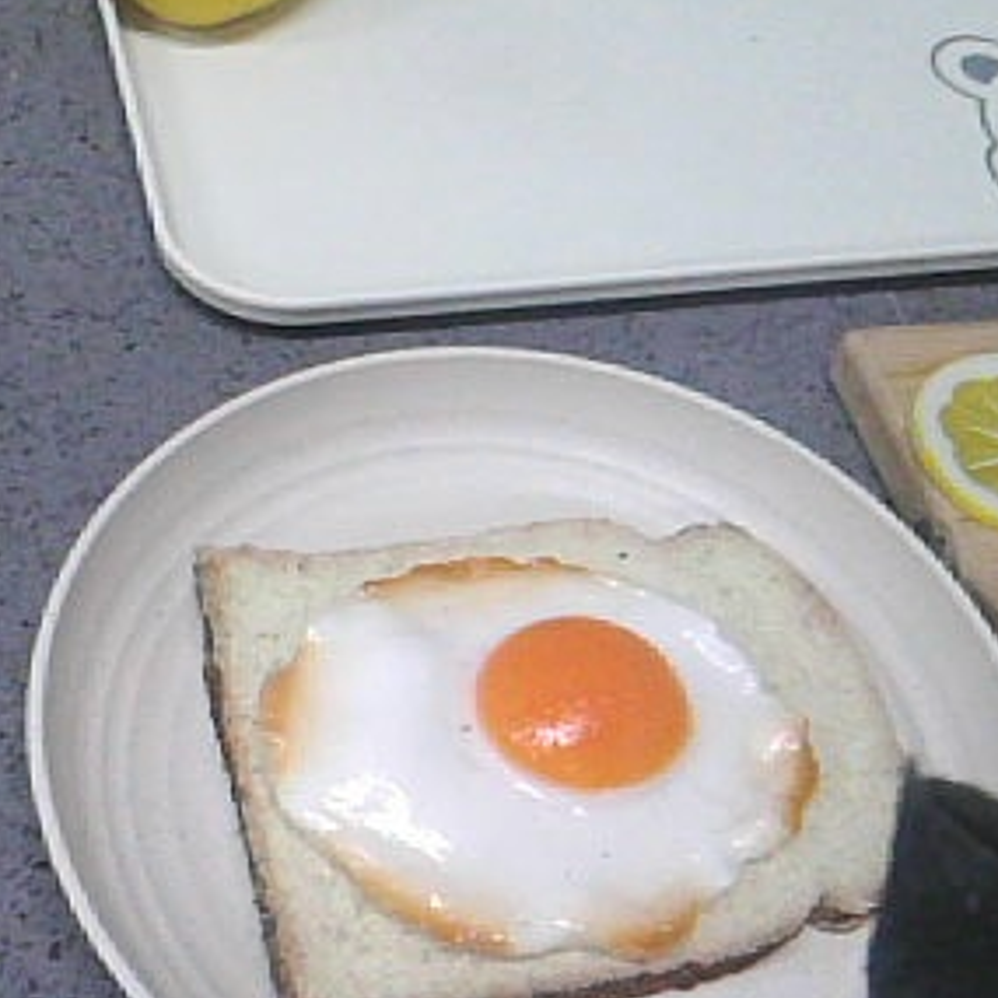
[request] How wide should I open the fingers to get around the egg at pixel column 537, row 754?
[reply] around 9.0 cm
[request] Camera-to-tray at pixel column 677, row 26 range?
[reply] around 53.7 cm
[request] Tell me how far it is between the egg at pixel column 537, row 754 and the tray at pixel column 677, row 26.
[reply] around 29.8 cm
